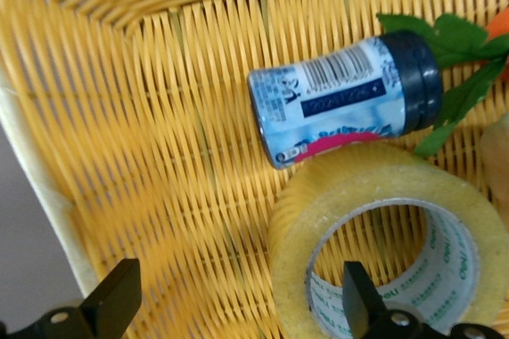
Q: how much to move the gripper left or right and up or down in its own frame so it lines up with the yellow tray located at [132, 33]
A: The sideways and vertical offset from the gripper's axis to the yellow tray located at [132, 33] is 5.9 centimetres left and 11.5 centimetres up.
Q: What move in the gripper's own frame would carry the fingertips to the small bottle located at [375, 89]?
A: 5.5 centimetres right, 8.4 centimetres up and 1.4 centimetres back in the gripper frame.
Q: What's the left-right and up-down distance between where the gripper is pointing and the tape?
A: Move 10.5 centimetres right and 1.0 centimetres down to align with the tape.
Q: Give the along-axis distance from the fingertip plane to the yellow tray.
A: 2.8 centimetres more.
